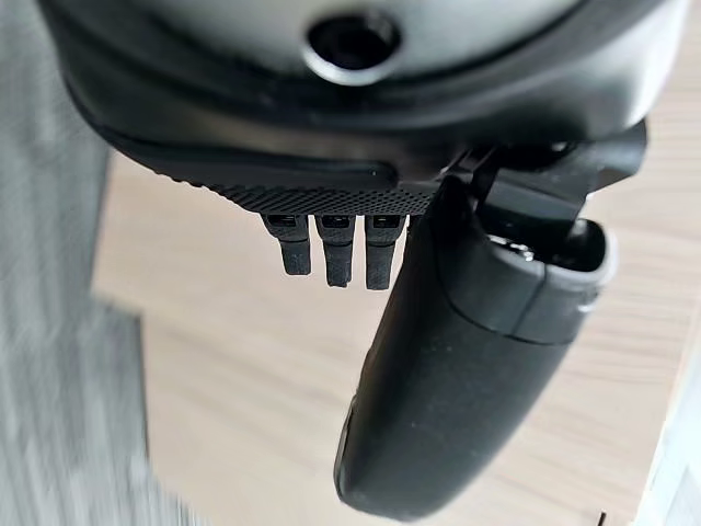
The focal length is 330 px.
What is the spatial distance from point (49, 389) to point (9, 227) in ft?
0.85

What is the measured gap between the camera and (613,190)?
214 mm

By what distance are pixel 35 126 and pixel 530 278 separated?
2.092 feet

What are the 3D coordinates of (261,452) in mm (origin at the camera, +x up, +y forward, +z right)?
(-257, 487, -154)

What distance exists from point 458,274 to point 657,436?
302 millimetres

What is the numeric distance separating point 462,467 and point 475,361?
0.099ft

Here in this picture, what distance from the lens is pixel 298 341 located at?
0.39m

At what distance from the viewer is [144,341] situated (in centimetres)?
59.5

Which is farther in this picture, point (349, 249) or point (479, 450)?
point (349, 249)

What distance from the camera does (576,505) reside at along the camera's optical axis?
0.28 meters

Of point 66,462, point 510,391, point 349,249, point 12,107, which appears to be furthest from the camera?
point 66,462

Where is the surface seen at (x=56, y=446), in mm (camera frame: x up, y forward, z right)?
(-284, 547, -518)

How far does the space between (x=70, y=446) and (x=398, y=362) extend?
0.78 m

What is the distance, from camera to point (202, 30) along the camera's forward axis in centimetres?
4.0

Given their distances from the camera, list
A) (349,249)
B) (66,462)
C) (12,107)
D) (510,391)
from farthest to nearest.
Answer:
(66,462) > (12,107) > (349,249) > (510,391)

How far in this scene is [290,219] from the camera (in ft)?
0.42

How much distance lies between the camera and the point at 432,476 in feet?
0.24

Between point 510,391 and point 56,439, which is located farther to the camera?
point 56,439

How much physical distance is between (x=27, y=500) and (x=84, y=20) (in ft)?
2.65

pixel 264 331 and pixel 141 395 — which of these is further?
pixel 141 395

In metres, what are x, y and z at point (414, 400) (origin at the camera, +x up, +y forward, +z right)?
(-0.024, 0.064, 0.009)

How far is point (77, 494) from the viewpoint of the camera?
595 millimetres

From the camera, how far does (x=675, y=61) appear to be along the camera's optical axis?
18.4 cm
